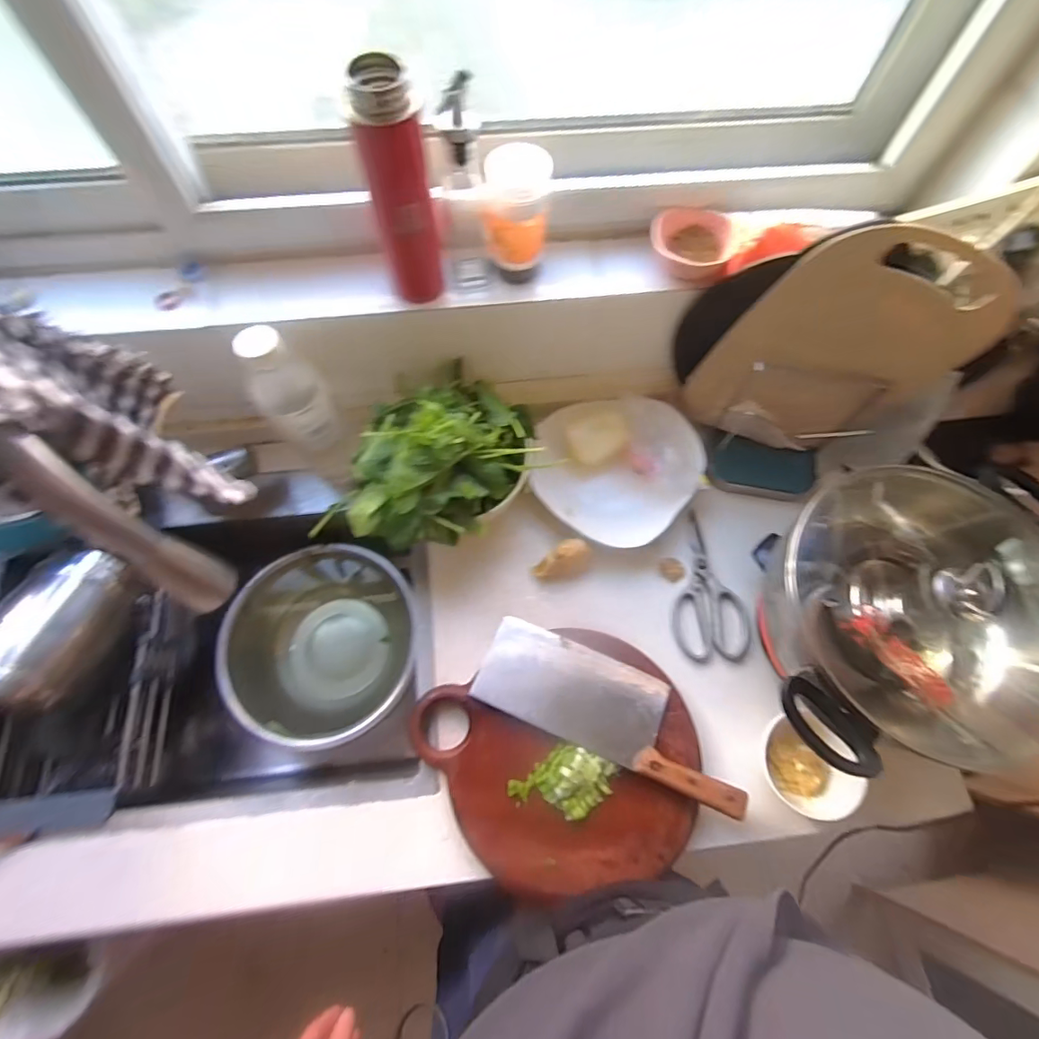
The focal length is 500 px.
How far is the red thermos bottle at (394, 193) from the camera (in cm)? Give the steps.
Endpoints: (367, 52), (432, 301)
Real size ~ 24.9 cm
Apparent size = sqrt((432 - 367)**2 + (301 - 52)**2) = 257 px
Distance from the camera = focal length * real size / apparent size = 500 * 24.9 / 257 = 48.4 cm
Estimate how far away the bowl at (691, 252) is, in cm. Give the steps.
Endpoints: (649, 233), (732, 233)
Real size ~ 9.7 cm
Apparent size = 732 - 649 = 83 px
Distance from the camera = focal length * real size / apparent size = 500 * 9.7 / 83 = 58.4 cm
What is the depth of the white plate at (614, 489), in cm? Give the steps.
Endpoints: (528, 474), (705, 474)
Real size ~ 25.1 cm
Apparent size = 705 - 528 = 177 px
Distance from the camera = focal length * real size / apparent size = 500 * 25.1 / 177 = 70.9 cm
